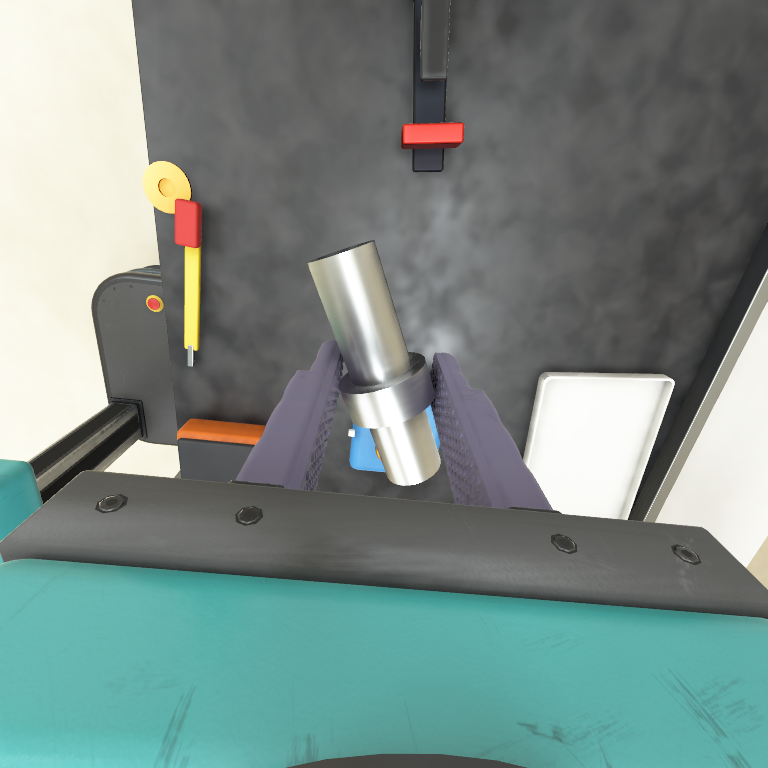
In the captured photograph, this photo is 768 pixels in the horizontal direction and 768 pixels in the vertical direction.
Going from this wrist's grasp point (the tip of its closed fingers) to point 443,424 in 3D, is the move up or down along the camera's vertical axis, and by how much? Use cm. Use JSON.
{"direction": "down", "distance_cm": 2.6}

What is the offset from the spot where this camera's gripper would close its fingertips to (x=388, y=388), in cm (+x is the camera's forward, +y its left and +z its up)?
(-4.2, 0.0, -1.1)

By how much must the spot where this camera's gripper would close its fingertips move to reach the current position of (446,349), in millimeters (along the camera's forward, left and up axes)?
(320, -84, 38)

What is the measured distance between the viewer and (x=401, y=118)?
16.62 inches

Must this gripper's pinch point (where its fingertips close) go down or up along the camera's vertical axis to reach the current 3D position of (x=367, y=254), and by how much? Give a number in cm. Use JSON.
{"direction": "up", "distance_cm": 4.3}

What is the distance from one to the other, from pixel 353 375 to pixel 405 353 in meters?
0.026

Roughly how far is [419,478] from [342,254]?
4.40 inches

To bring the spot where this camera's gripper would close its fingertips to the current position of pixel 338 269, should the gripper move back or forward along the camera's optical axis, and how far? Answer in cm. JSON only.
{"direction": "back", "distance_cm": 5.5}

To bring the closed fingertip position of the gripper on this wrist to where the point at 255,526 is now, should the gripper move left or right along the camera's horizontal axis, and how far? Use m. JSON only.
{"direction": "left", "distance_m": 0.024}

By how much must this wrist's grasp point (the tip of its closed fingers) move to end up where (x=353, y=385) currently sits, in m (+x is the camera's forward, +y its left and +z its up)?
(-0.027, 0.016, -0.009)

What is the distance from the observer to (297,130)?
426 mm

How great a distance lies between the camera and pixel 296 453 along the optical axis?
106 millimetres

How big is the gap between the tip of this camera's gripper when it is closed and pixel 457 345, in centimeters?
33.5

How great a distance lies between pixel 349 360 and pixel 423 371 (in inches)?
1.33

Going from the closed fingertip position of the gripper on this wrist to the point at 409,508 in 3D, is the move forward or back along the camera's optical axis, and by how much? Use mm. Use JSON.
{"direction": "back", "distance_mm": 132}

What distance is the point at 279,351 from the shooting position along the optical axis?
528mm

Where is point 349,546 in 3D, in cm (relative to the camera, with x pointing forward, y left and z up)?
(6.6, 0.6, -2.8)

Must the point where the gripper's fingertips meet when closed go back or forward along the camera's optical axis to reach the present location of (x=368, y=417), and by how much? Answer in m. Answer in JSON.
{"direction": "back", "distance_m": 0.034}

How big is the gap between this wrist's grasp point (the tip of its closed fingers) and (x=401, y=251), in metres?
0.311

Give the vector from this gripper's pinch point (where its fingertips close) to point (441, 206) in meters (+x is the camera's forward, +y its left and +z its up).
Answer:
(0.249, -0.066, 0.201)
